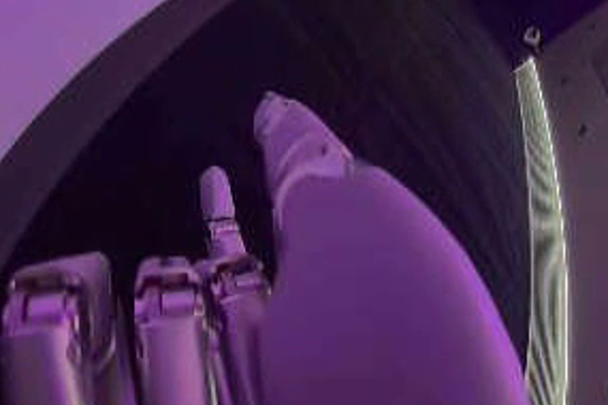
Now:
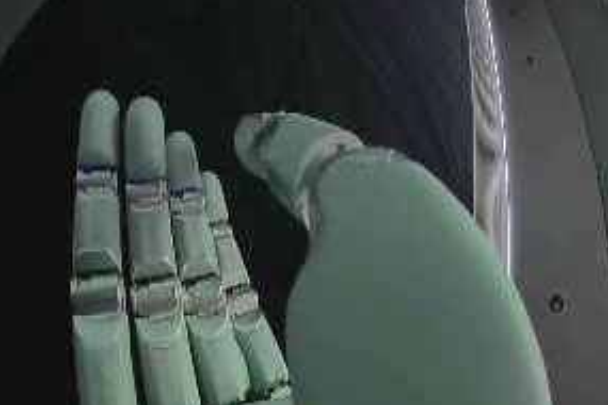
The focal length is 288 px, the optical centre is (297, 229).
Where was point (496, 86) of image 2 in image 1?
[550, 163]
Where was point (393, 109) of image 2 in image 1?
[446, 195]
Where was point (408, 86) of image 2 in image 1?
[461, 170]
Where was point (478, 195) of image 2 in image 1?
[535, 277]
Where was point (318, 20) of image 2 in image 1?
[373, 109]
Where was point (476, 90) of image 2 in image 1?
[531, 170]
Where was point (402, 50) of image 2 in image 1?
[454, 133]
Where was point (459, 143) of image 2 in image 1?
[517, 228]
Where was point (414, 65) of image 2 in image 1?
[467, 147]
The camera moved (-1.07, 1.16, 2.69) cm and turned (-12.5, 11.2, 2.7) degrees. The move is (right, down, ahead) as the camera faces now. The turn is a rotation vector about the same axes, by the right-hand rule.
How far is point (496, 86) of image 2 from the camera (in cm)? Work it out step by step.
Same point in image 1: (550, 163)
Lens distortion: too large to triangulate
Depth ~ 163.4 cm
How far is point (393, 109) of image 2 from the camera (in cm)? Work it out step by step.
Same point in image 1: (446, 195)
Lens distortion: too large to triangulate
Depth ~ 111.0 cm
